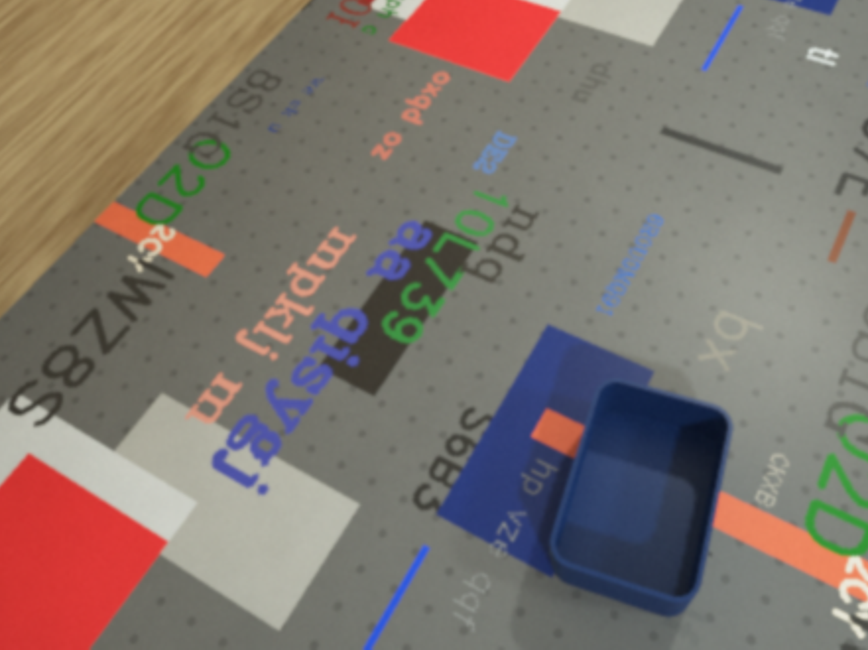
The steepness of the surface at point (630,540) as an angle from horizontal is 0°.
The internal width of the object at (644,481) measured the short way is 0.055 m.
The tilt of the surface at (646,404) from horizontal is 90°.
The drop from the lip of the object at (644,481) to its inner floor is 0.028 m.
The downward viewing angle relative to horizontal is 59°.
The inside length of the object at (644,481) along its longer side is 0.079 m.
